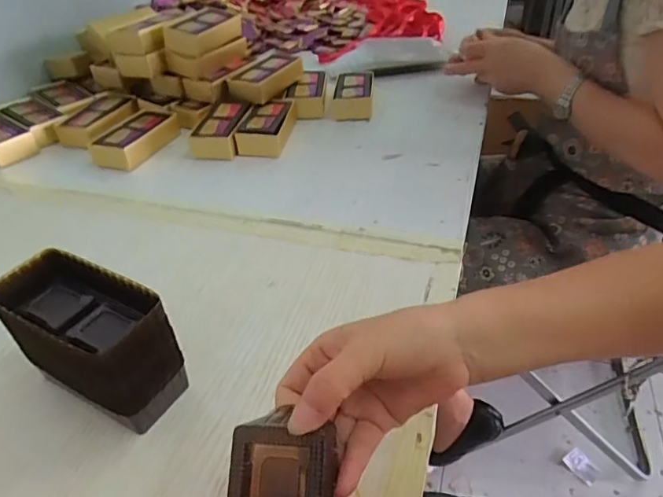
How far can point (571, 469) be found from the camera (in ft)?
3.385

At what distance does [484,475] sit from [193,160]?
859 mm

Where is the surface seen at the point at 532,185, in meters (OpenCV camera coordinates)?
(0.321, -0.101, 0.784)

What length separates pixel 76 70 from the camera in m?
0.817

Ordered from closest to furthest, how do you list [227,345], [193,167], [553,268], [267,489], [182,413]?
[267,489] < [182,413] < [227,345] < [193,167] < [553,268]

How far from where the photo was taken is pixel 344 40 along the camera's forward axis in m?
1.009

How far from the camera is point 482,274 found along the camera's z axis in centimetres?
75.1

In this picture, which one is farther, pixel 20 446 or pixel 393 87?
pixel 393 87

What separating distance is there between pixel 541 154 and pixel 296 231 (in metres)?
0.464

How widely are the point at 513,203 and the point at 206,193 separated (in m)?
0.494

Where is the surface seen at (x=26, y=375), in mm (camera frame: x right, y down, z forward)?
(-231, 96, 385)

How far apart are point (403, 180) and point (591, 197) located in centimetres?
32.9

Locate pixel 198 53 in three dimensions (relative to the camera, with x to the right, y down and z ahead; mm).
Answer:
(-180, -266, 683)

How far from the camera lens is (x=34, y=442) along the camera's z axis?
338 millimetres

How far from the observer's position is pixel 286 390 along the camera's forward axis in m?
0.281

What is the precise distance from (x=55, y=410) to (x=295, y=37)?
88.7cm

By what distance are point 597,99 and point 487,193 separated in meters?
0.234

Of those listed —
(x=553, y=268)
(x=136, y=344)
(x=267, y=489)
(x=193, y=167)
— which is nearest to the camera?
(x=267, y=489)

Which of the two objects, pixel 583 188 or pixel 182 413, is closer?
pixel 182 413

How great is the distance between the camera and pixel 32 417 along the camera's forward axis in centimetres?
35.3

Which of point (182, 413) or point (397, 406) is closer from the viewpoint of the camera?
point (397, 406)

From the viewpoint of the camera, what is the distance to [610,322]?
294mm

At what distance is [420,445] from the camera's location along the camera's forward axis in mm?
329
